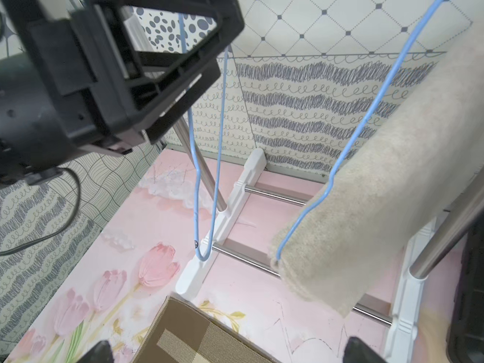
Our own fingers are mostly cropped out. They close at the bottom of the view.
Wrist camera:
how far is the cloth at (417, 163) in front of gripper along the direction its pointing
15.5 cm
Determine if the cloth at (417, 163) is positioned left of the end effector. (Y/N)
N
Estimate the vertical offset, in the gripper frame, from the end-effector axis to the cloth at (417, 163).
2.9 cm up
